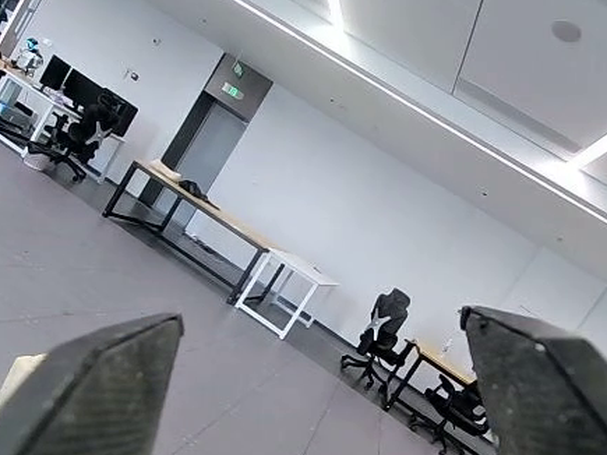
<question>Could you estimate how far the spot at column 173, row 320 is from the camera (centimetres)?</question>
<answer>9 cm</answer>
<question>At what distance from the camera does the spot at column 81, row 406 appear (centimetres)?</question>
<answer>6 cm</answer>
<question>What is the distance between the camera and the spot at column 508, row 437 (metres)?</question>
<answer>0.07 m</answer>
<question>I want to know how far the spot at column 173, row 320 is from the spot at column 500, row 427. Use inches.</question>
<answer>3 in</answer>
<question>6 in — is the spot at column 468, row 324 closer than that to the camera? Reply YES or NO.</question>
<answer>YES</answer>
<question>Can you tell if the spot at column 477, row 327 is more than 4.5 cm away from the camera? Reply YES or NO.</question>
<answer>YES</answer>
